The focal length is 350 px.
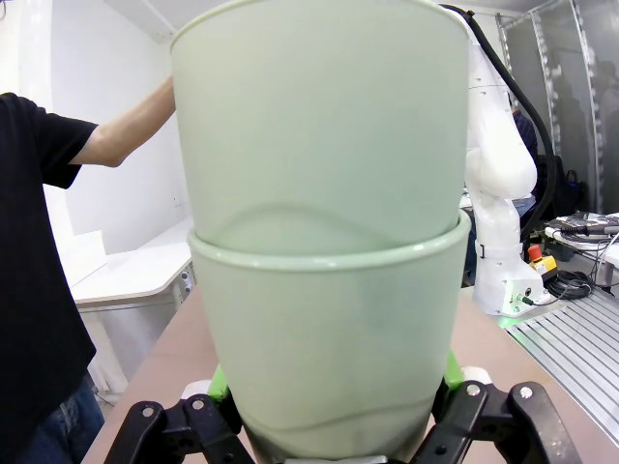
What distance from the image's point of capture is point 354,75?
61mm

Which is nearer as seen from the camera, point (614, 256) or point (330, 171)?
point (330, 171)

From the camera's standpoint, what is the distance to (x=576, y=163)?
8.376 feet

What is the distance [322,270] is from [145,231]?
2.723 metres

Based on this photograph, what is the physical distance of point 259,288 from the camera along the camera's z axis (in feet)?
0.245

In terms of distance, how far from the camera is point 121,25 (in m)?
2.256

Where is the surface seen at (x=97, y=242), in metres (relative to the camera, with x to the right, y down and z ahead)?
(-0.942, 0.016, 1.351)

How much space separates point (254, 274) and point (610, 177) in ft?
10.980

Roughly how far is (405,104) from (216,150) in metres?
0.041

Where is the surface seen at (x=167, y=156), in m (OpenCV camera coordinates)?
(-1.404, -0.809, 3.189)

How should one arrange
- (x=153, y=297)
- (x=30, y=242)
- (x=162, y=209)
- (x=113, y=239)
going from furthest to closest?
(x=162, y=209) → (x=113, y=239) → (x=153, y=297) → (x=30, y=242)

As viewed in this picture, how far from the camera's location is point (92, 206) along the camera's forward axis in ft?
5.879

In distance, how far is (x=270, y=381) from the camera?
85 mm

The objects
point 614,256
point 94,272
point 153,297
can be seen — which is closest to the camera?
point 614,256

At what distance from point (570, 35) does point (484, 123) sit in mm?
2823

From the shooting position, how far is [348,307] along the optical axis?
2.90 inches

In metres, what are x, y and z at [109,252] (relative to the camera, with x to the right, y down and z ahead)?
(-1.236, 0.088, 1.916)

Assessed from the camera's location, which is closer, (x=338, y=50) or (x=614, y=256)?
(x=338, y=50)

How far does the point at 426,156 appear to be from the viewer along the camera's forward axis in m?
0.070

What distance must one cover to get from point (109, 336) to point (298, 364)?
6.753ft

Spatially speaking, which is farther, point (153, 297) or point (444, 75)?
point (153, 297)

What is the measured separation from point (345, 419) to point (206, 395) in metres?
0.046

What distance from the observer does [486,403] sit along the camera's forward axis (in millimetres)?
89
